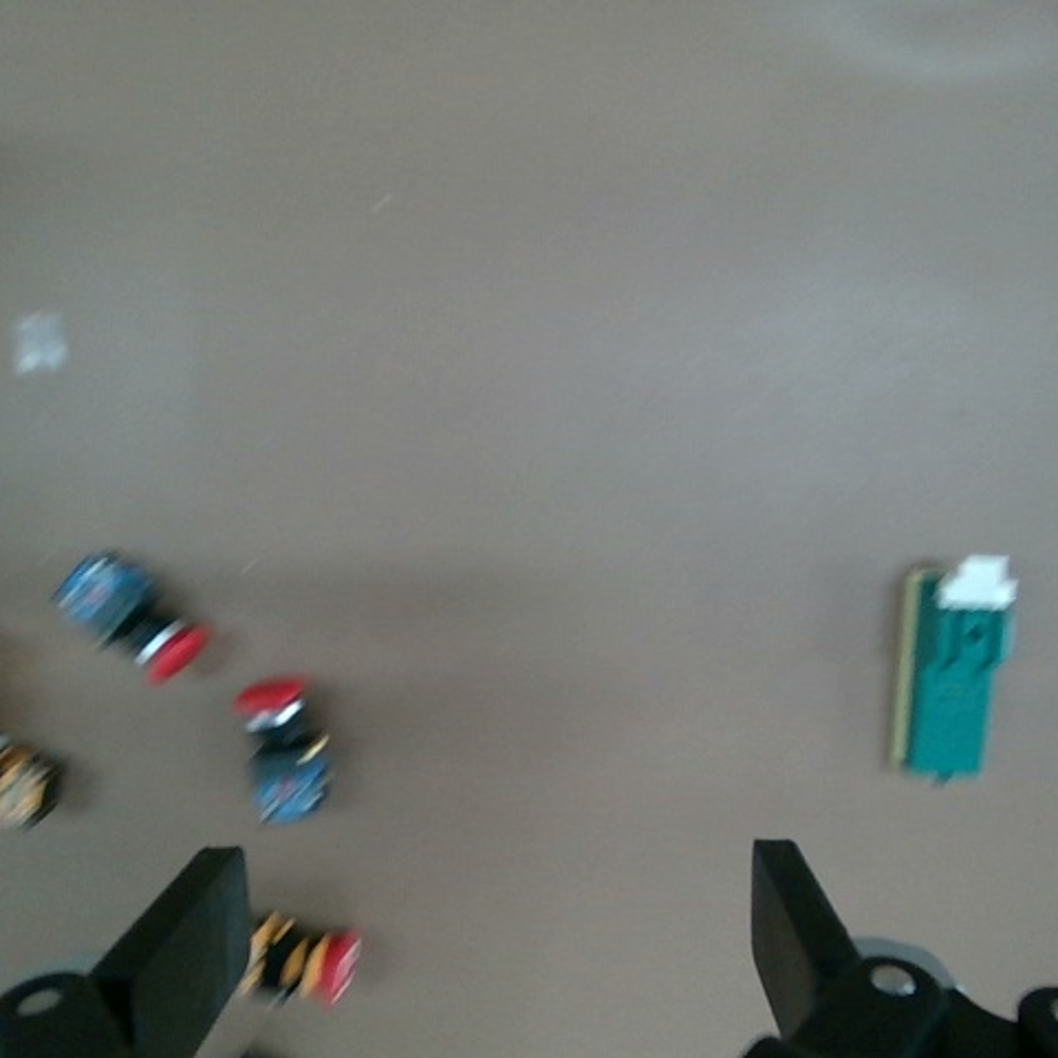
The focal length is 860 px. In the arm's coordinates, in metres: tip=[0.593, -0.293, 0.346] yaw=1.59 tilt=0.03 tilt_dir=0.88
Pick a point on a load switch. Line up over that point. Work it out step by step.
Load switch: pixel (953, 666)
Going straight down, the gripper lands at: (529, 581)
Gap right in the picture: about 0.242 m
Gap up in the picture: about -0.049 m
Picture right, in the arm's axes = (cos(yaw), sin(yaw)) = (cos(1.59), sin(1.59)) = (-0.019, 1.000)
Picture up, in the arm's axes = (-sin(yaw), cos(yaw)) = (-1.000, -0.019)
Move = gap right * picture right + gap up * picture up = 0.242 * (-0.019, 1.000) + (-0.049) * (-1.000, -0.019) = (0.044, 0.243) m
New position = tip + move = (0.593, -0.293) + (0.044, 0.243) = (0.637, -0.050) m
Length of the move = sqrt(0.044^2 + 0.243^2) = 0.247 m
Already lined up (within 0.02 m)? 0.247 >= 0.02, so no
